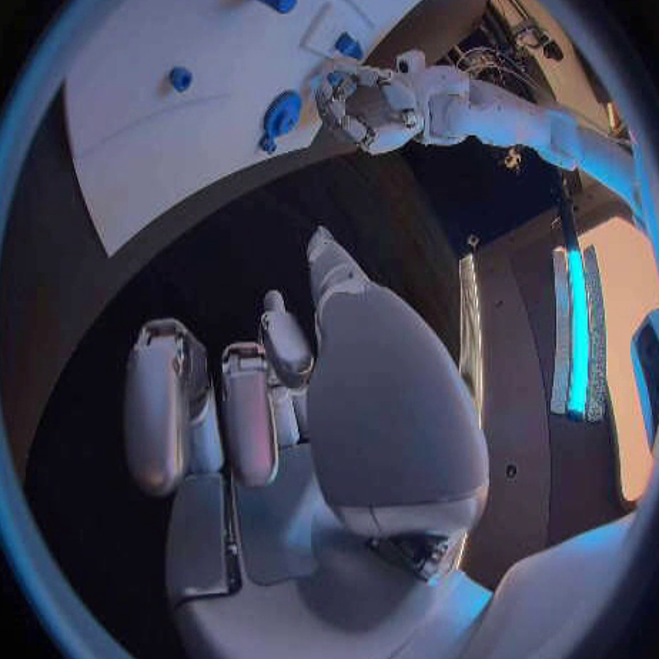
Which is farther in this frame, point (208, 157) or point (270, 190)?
point (270, 190)

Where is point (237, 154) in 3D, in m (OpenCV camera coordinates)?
(-0.124, -0.188, 0.202)

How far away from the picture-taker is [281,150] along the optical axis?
11.17 inches

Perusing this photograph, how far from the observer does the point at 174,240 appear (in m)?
0.225

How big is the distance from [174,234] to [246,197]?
5.93 inches

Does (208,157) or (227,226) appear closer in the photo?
(208,157)

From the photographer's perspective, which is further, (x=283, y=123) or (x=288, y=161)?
(x=288, y=161)

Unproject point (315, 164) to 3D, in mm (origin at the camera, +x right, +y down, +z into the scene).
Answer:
(-39, -384, 483)

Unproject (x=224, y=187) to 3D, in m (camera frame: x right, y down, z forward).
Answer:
(-0.184, -0.199, 0.274)

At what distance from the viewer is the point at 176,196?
16.1cm

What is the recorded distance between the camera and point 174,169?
0.132 meters

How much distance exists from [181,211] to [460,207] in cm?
315.4

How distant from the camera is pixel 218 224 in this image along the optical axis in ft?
0.925

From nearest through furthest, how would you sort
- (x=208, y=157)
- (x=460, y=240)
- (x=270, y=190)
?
(x=208, y=157) < (x=270, y=190) < (x=460, y=240)

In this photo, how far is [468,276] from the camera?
2.411m

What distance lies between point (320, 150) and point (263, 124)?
1.193ft

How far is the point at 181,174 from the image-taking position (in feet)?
0.480

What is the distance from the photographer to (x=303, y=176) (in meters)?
0.443

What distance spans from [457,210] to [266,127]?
304.8 cm

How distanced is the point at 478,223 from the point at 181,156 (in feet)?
10.949

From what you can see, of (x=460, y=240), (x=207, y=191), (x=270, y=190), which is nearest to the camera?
(x=207, y=191)

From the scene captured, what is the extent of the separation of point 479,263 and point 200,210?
3.257m

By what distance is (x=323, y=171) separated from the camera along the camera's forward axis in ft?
1.663
